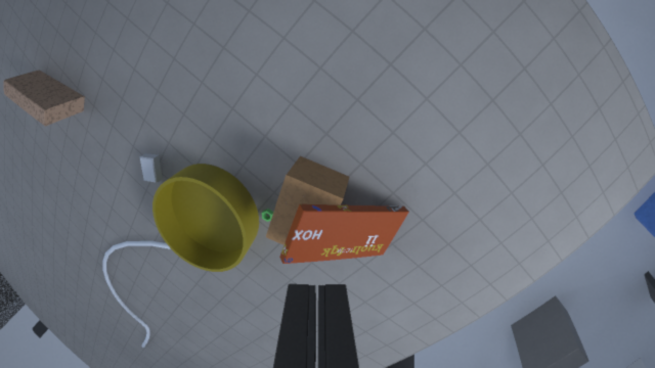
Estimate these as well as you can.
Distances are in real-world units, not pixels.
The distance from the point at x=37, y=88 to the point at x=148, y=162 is 0.174 metres.
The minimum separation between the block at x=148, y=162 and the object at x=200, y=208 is 0.012 metres.
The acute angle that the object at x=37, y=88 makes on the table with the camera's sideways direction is 24 degrees.
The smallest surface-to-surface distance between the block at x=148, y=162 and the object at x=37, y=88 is 0.103 metres.
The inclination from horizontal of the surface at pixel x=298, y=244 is 37 degrees.
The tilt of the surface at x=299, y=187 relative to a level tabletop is 1 degree.
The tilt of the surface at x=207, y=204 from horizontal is 0 degrees.
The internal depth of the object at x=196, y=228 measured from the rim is 0.027 metres.
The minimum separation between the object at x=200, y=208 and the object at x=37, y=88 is 0.142 metres.
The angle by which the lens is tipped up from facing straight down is 27 degrees.
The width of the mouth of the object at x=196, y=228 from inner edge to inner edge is 0.093 metres.
